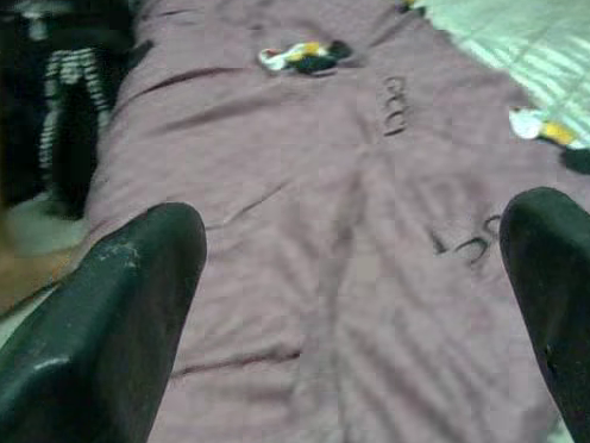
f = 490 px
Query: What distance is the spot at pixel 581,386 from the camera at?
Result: Looks like 7.1 cm.
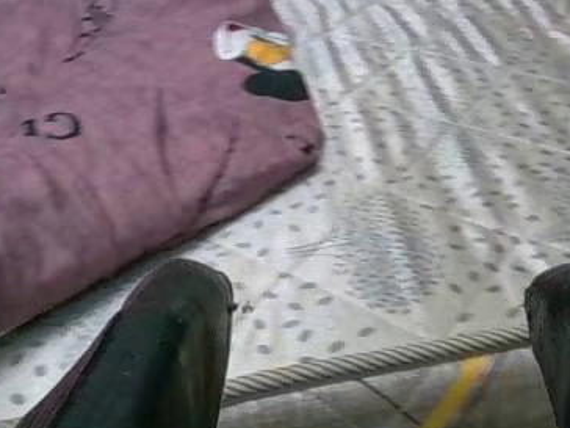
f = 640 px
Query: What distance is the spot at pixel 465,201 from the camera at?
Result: Looks like 40.0 cm.
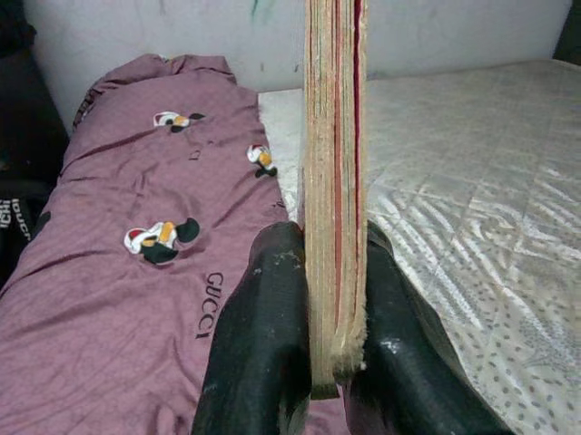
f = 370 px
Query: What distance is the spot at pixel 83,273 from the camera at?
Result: Looks like 56.4 cm.
